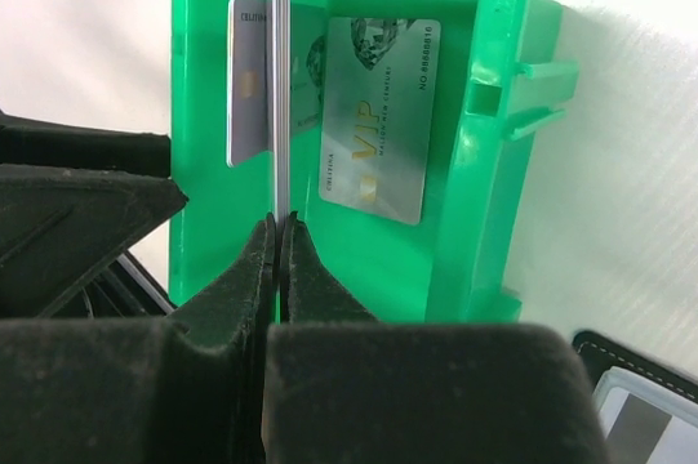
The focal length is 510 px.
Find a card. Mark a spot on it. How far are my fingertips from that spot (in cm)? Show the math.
Where the fingertips would meet: pixel (283, 232), depth ≈ 14.9 cm
Card: pixel (382, 59), depth ≈ 21.7 cm
Ahead = object depth − fingertip depth = 21.7 − 14.9 = 6.8 cm
Right of the fingertips ≈ 4.0 cm
Down from the fingertips ≈ -6.5 cm
Distance = √(ahead² + right² + down²) = √(6.8² + 4.0² + (-6.5)²) = 10.2 cm
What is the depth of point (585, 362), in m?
0.185
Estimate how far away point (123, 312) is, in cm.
38.5
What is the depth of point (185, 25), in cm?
17.8
